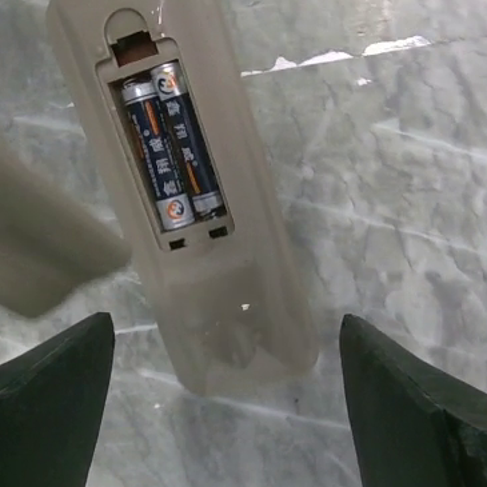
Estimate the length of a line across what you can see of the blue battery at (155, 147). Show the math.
Actual span ≈ 4.3 cm
Endpoints: (135, 81), (179, 227)
Span in the image = √((179 - 135)² + (227 - 81)²) = 152 px
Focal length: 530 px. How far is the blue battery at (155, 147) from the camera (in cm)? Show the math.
Depth = focal length · actual span / span in the image = 530 · 4.3 / 152 = 15.0 cm
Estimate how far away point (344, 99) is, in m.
0.160
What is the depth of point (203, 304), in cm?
16.2
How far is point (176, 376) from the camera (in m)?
0.194
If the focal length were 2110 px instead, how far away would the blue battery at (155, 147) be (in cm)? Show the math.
Depth = focal length · actual span / span in the image = 2110 · 4.3 / 152 = 59.7 cm
